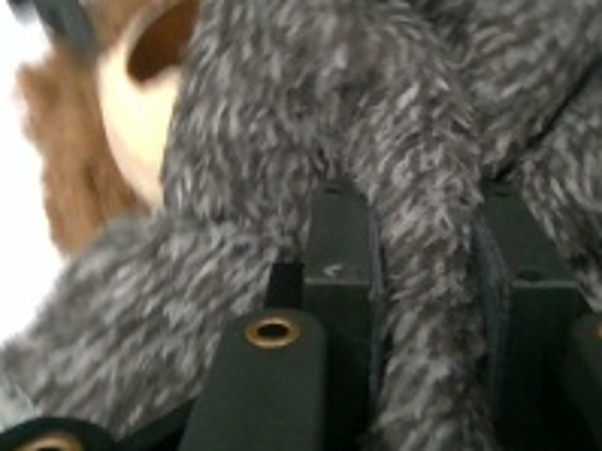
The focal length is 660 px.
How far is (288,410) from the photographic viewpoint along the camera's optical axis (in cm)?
5.9

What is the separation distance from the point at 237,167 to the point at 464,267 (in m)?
0.036

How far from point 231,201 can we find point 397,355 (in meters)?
0.034

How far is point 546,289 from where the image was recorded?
0.229ft

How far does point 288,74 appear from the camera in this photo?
95 mm

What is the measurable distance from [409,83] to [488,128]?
0.045ft

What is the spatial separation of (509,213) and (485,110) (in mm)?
19

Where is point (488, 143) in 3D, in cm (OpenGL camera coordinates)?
(2.8, 1.2, -9.4)

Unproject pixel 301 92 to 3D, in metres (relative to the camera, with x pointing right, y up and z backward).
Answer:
(0.000, 0.019, -0.095)

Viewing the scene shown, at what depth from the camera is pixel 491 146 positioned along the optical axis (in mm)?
94

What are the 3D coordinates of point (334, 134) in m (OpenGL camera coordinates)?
(0.005, 0.013, -0.095)

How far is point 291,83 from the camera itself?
9.5 centimetres

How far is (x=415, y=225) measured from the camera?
85 millimetres

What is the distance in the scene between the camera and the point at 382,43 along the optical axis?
93mm

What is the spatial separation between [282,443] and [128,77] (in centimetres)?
12.2

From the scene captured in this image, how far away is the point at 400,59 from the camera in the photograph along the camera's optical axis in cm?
9.2

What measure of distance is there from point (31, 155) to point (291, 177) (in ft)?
0.584

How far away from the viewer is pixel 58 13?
0.474 feet
